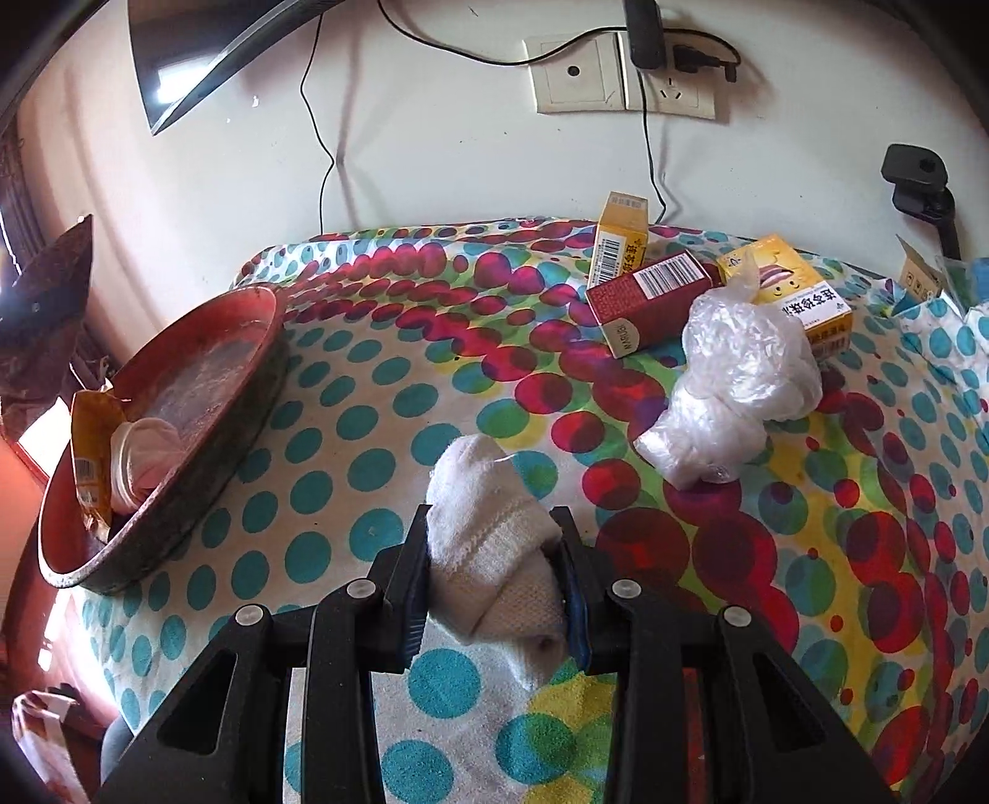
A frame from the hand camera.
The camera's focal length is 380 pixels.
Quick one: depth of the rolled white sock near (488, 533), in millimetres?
91

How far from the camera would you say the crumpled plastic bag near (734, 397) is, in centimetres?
10.4

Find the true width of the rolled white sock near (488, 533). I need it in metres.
0.029

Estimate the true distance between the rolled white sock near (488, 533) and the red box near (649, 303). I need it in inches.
5.2

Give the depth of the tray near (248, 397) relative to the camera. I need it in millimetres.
182

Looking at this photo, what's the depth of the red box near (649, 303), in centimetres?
16.3

